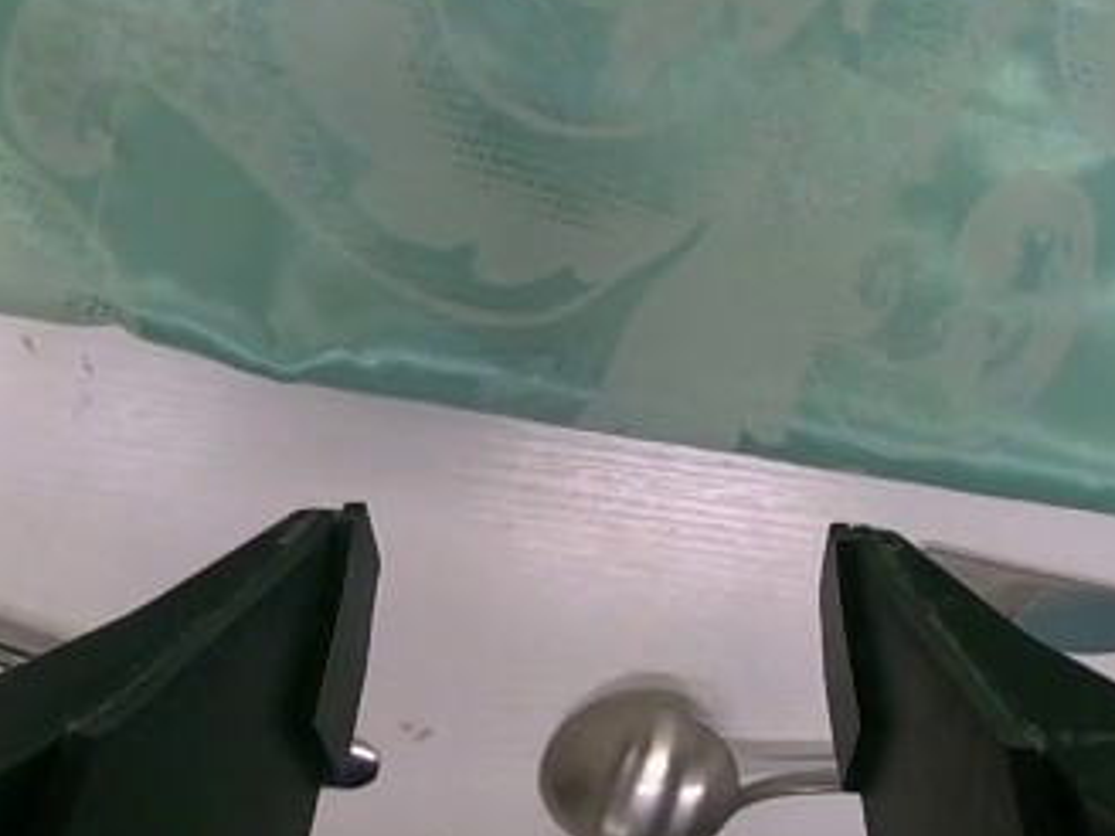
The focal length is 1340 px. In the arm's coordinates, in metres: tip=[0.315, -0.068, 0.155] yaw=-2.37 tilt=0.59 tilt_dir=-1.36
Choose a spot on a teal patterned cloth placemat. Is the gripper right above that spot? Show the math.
Teal patterned cloth placemat: at (1092, 39)
Where the gripper would land: (393, 239)
Offset right in the image: about 0.158 m
Offset up in the image: about 0.033 m
Image right, in the arm's axes = (cos(yaw), sin(yaw)) = (cos(-2.37), sin(-2.37)) = (-0.717, -0.697)
Image up, in the arm's axes = (-sin(yaw), cos(yaw)) = (0.697, -0.717)
Move = offset right * image right + offset up * image up = 0.158 * (-0.717, -0.697) + 0.033 * (0.697, -0.717) = (-0.090, -0.134) m
Goal = tip + move = (0.315, -0.068) + (-0.090, -0.134) = (0.225, -0.202) m
Distance to move = sqrt((-0.090)^2 + (-0.134)^2) = 0.161 m
Lined up (within 0.02 m)? 0.161 >= 0.02, so no
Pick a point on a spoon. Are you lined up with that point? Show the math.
Spoon: at (637, 776)
Where the gripper would land: (393, 239)
Offset right in the image: about 0.054 m
Offset up in the image: about -0.150 m
Image right, in the arm's axes = (cos(yaw), sin(yaw)) = (cos(-2.37), sin(-2.37)) = (-0.717, -0.697)
Image up, in the arm's axes = (-sin(yaw), cos(yaw)) = (0.697, -0.717)
Move = offset right * image right + offset up * image up = 0.054 * (-0.717, -0.697) + (-0.150) * (0.697, -0.717) = (-0.143, 0.070) m
Goal = tip + move = (0.315, -0.068) + (-0.143, 0.070) = (0.172, 0.002) m
Distance to move = sqrt((-0.143)^2 + 0.070^2) = 0.159 m
Lined up (within 0.02 m)? 0.159 >= 0.02, so no
